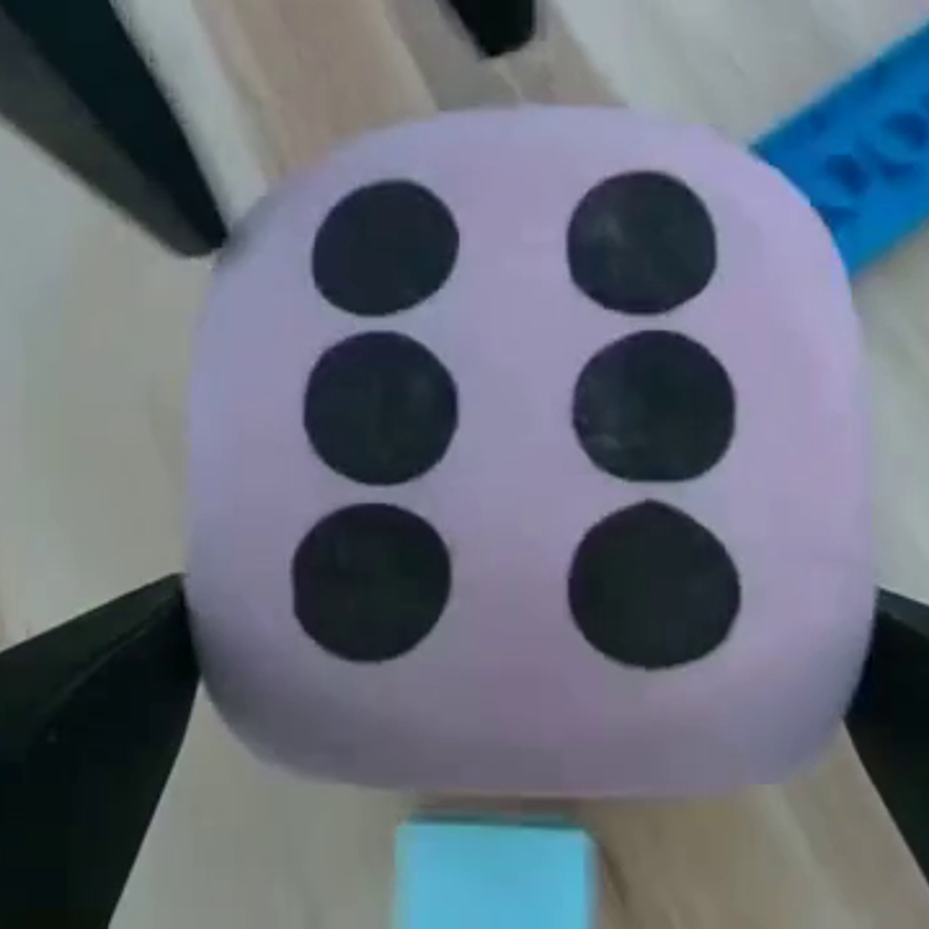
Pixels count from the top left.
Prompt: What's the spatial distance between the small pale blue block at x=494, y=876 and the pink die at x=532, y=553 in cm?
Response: 7.9 cm.

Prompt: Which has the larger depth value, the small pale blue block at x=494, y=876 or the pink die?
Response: The small pale blue block.

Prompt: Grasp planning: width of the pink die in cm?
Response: 7.2 cm.

